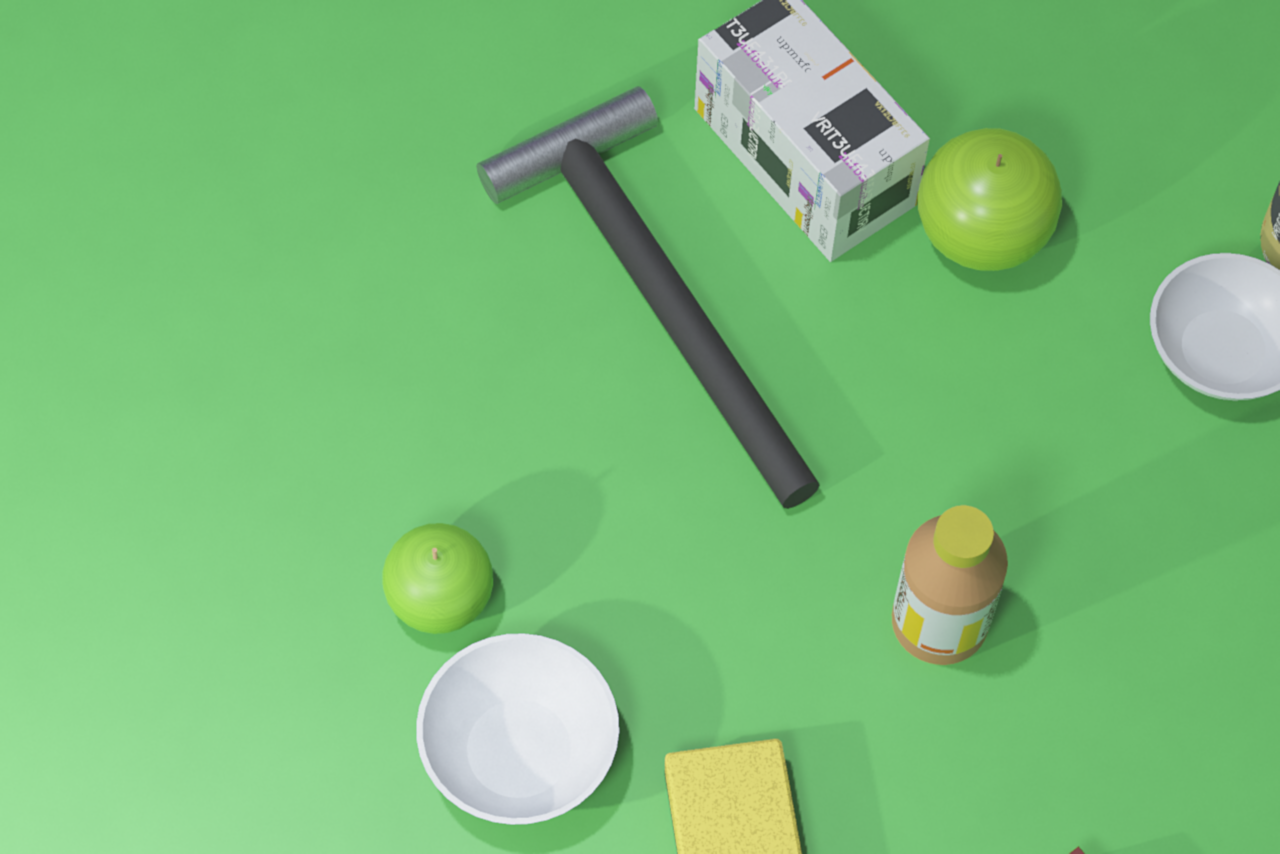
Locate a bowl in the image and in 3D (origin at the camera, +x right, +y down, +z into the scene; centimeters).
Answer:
[1221,325], at (34.1, -5.9, 172.2)

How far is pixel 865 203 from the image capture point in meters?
1.706

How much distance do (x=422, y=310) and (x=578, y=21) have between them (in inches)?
8.78

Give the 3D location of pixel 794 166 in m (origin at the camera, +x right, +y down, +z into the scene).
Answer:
(0.090, -0.151, 1.705)

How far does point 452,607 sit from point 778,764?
195 mm

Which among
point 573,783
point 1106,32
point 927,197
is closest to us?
point 573,783

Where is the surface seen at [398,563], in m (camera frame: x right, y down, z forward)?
(-0.131, 0.074, 1.597)

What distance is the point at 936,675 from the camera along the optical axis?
1.626m

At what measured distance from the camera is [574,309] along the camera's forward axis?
1725 millimetres

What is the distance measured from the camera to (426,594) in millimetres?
1588

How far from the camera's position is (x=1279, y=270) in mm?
1727

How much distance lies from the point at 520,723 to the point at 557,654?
45 mm

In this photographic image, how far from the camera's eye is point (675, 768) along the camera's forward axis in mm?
1571

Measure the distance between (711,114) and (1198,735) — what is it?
47.1 cm

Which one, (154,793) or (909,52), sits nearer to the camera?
(154,793)

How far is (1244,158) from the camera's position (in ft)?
5.835

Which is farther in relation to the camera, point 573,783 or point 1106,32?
point 1106,32

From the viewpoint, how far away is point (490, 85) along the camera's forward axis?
1.793 metres
